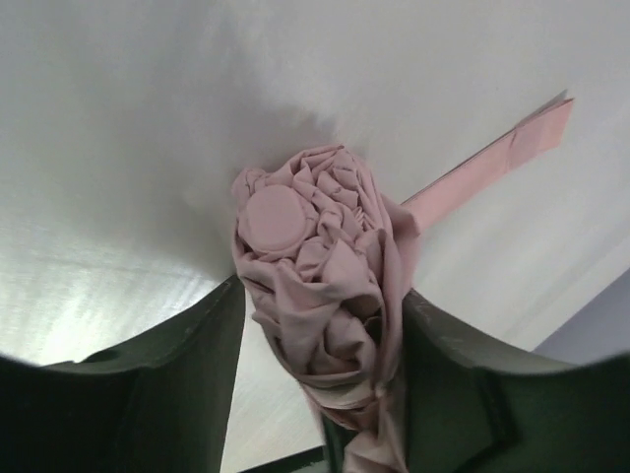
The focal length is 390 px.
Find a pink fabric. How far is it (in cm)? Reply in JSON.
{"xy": [325, 248], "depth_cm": 10.5}
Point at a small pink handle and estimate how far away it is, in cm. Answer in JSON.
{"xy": [538, 132], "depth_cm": 19.3}
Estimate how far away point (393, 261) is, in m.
0.110
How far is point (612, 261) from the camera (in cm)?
49.0
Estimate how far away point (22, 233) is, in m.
0.098
